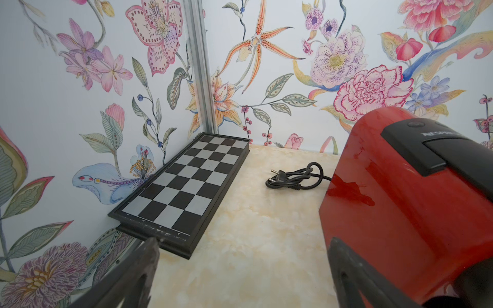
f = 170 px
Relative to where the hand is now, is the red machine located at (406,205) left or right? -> Right.
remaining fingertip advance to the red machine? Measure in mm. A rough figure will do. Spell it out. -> Forty-two millimetres.
